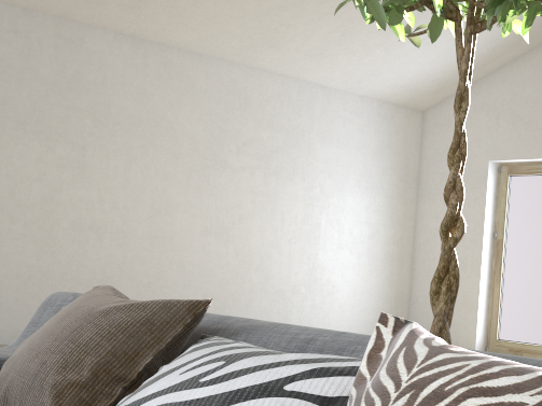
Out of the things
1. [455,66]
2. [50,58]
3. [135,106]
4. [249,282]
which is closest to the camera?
[50,58]

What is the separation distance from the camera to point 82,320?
1.89 meters

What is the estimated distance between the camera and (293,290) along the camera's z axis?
9.93 metres

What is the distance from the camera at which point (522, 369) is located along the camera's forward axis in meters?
1.01

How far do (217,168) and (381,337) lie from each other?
8.09 m

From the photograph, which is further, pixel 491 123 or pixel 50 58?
pixel 491 123

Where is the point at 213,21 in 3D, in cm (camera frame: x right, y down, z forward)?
(-51, -162, 865)

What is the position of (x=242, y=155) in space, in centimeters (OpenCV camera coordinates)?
(-28, -46, 949)

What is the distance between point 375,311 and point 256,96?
9.44ft

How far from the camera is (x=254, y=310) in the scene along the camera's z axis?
9585 millimetres

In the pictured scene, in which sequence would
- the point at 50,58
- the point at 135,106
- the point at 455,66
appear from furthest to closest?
1. the point at 455,66
2. the point at 135,106
3. the point at 50,58

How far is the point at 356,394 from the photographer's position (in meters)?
1.15

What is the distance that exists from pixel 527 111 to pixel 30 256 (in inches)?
213

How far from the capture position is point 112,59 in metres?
8.52

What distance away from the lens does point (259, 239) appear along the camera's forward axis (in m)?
9.63

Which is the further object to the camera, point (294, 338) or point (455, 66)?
point (455, 66)

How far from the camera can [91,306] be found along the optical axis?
194 cm

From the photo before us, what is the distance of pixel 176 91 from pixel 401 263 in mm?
3604

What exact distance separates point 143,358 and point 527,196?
9.07 meters

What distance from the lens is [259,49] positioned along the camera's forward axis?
30.4 feet

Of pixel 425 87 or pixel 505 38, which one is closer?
pixel 505 38

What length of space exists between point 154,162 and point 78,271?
126 centimetres

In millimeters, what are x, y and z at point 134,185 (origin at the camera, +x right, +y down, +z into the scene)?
(-1232, -151, 8661)
